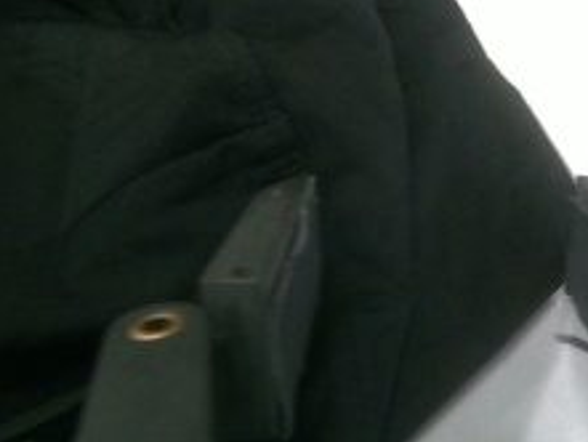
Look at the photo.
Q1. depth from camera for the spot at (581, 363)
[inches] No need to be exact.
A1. 4 inches.

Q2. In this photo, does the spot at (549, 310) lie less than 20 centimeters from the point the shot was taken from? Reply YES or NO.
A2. YES.

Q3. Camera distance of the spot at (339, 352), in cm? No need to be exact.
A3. 10 centimeters.

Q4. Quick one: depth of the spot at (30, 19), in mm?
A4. 143 millimeters.

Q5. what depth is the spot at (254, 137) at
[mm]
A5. 114 millimeters.

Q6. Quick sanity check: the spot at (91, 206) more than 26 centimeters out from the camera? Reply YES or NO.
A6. NO.

